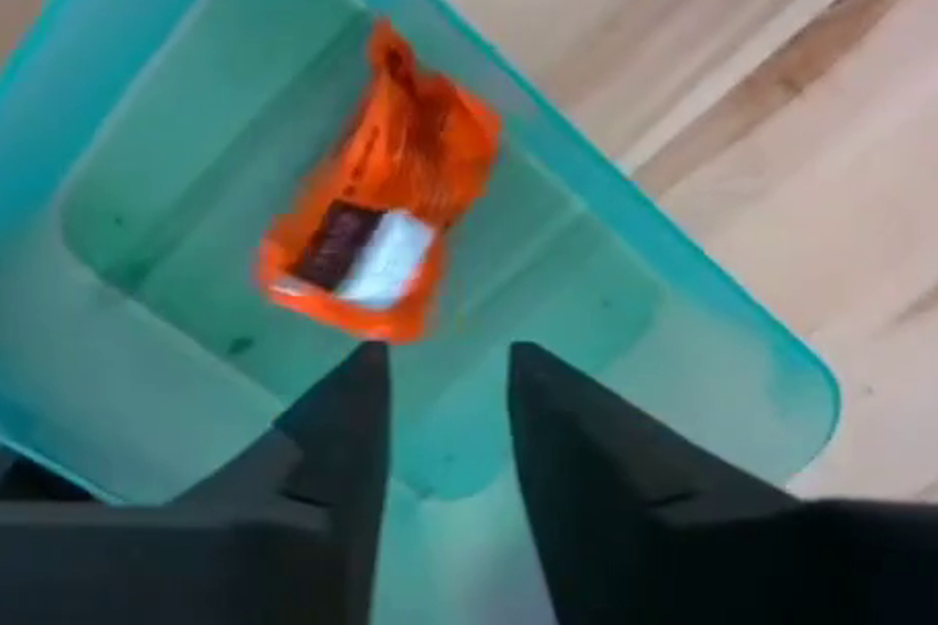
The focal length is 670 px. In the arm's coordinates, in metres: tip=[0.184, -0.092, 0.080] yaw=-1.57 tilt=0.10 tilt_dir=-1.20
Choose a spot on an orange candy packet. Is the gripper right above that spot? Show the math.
Orange candy packet: pixel (352, 262)
Going straight down, the gripper lands at: (415, 264)
Offset right in the image ≈ -0.016 m
Offset up in the image ≈ 0.001 m
Image right, in the arm's axes = (cos(yaw), sin(yaw)) = (cos(-1.57), sin(-1.57)) = (0.001, -1.000)
Image up, in the arm's axes = (-sin(yaw), cos(yaw)) = (1.000, 0.001)
Move = offset right × image right + offset up × image up = -0.016 × (0.001, -1.000) + 0.001 × (1.000, 0.001) = (0.001, 0.016) m
New position = tip + move = (0.184, -0.092) + (0.001, 0.016) = (0.185, -0.076) m
Length of the move = √(0.001² + 0.016²) = 0.016 m
Lined up (within 0.02 m)? 0.016 < 0.02, so yes
